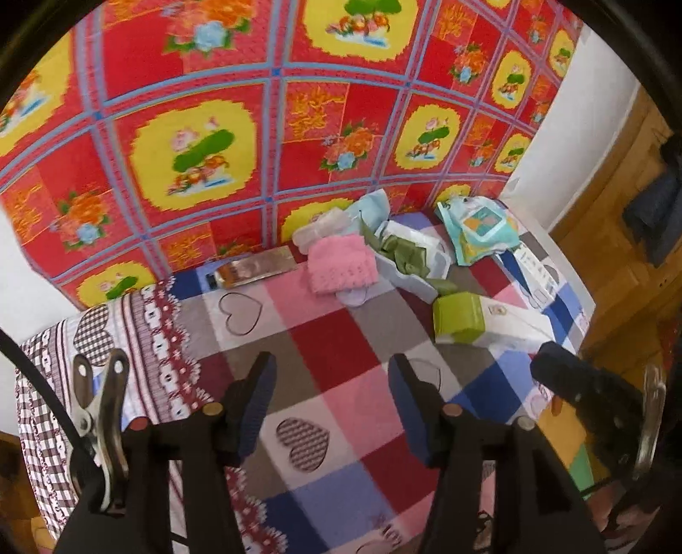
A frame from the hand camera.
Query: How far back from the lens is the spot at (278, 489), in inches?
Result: Close to 7 in.
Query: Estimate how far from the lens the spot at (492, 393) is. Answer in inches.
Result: I'd estimate 11 in.
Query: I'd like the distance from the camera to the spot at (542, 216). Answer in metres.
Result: 1.00 m, roughly.
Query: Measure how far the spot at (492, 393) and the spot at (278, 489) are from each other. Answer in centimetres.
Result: Close to 27 cm.
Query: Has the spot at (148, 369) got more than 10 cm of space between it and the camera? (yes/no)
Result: yes
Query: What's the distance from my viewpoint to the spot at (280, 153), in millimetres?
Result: About 230 mm.
